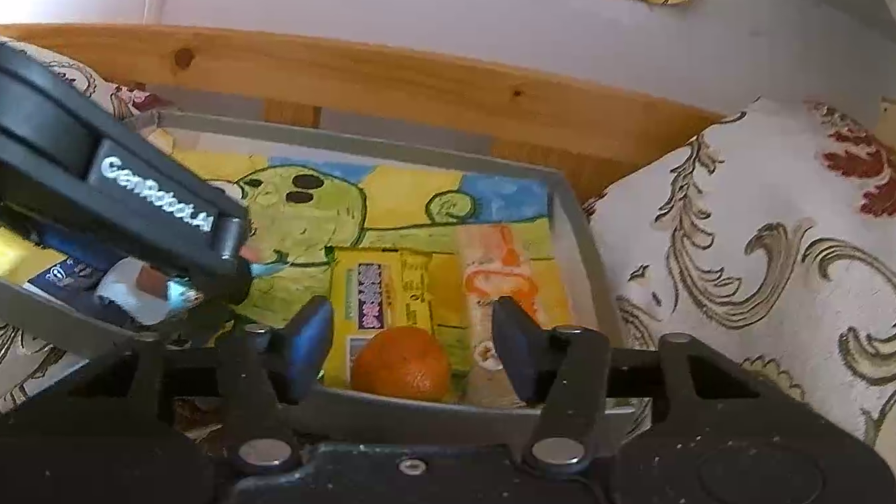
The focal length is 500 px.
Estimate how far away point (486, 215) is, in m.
0.345
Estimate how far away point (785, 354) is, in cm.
14.3
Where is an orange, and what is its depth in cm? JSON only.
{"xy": [405, 364], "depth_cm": 16.5}
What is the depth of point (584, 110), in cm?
35.8
